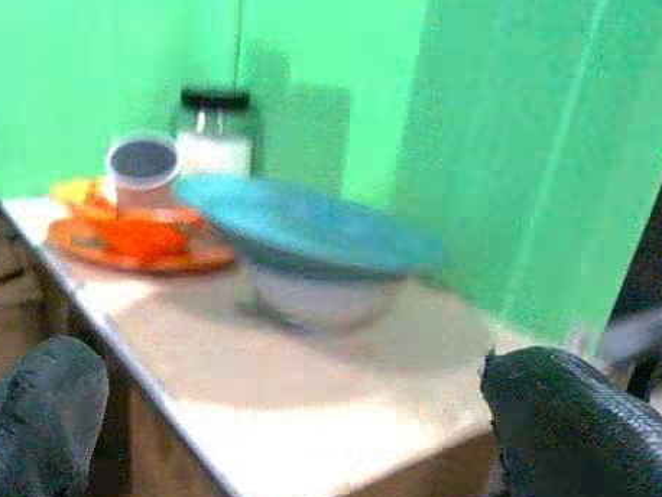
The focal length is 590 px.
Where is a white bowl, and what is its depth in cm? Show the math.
Location: (323, 304)
Opposite edges: (255, 292), (387, 309)
Apparent span = sqrt((387 - 255)^2 + (309 - 292)^2) = 133 px
Physical span: about 10.6 cm
Distance from the camera = focal length * physical span / apparent span = 590 * 10.6 / 133 = 47.0 cm
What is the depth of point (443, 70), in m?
0.540
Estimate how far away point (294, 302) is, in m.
0.455
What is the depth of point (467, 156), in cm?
53.2
